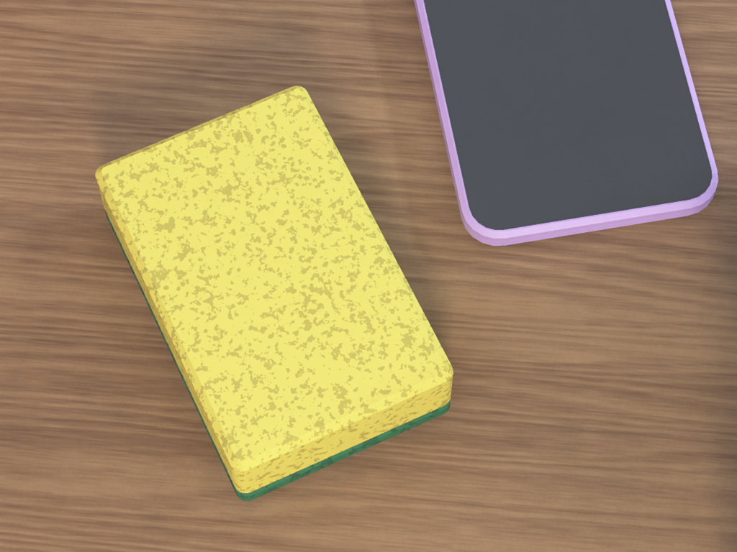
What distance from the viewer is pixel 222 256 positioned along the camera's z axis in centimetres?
56.5

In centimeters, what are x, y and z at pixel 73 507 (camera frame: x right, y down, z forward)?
(-8.1, 6.4, 56.5)

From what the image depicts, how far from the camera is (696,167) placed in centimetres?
59.8

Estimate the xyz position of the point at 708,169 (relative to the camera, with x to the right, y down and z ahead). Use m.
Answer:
(0.099, -0.031, 0.598)

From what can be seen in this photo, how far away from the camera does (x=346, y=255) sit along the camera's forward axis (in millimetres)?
565

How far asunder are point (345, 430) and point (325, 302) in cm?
3.6

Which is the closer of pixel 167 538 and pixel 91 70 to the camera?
pixel 167 538

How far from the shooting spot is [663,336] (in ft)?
1.920

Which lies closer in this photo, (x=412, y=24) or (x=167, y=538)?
(x=167, y=538)

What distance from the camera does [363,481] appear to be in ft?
1.863

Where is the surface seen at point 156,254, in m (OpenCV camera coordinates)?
(-0.058, -0.006, 0.565)

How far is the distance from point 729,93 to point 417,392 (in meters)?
0.145

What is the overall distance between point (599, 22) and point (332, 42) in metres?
0.081

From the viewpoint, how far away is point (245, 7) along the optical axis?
631mm

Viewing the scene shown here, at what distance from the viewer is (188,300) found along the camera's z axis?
55.9 centimetres

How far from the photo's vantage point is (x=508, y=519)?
563mm

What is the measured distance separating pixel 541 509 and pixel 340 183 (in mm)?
106

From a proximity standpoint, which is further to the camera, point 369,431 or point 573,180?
point 573,180

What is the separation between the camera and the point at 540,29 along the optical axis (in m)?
0.617

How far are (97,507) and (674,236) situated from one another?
183 millimetres

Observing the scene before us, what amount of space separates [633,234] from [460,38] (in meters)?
0.079
